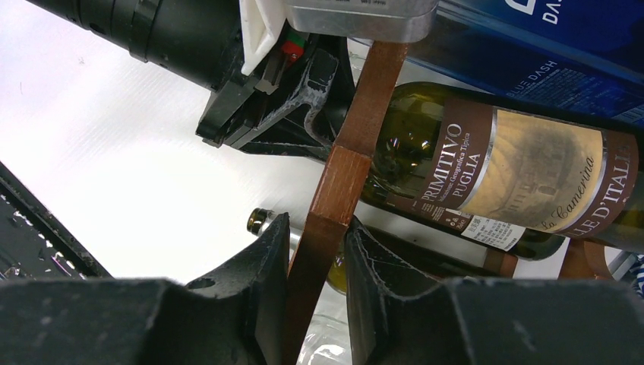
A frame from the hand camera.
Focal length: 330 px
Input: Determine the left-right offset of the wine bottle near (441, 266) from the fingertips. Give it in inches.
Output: 4.5 right
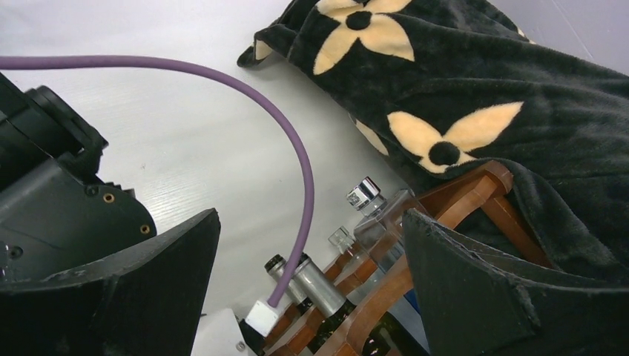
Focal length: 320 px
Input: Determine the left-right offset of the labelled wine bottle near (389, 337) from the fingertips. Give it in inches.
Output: 3.0 right
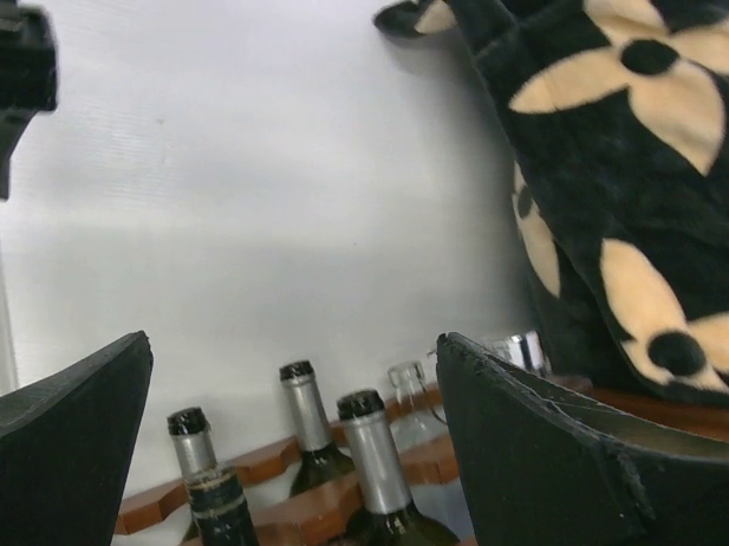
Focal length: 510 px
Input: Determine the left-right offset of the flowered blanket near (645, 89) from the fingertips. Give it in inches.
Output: 9.2 right
